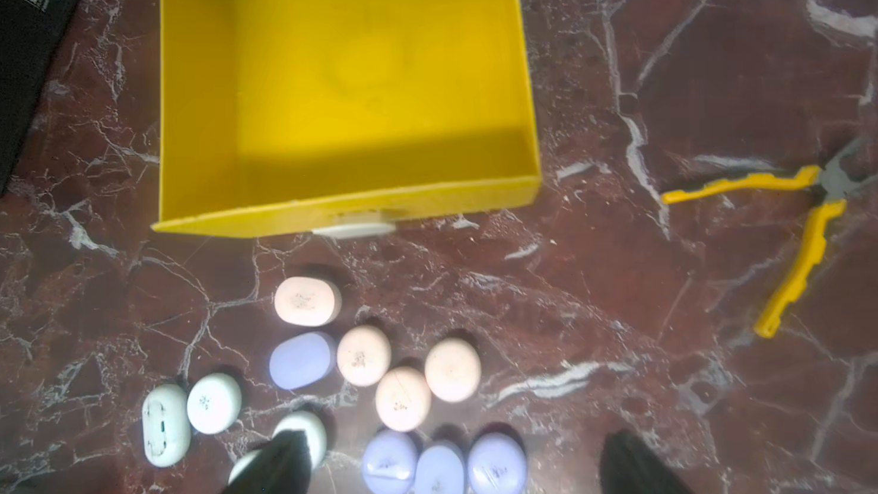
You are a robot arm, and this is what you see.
The pliers, left or right of the fingertips, and how much in cm? 31.3 centimetres right
Need depth of the pliers from the camera. In cm, please. 33.1 centimetres
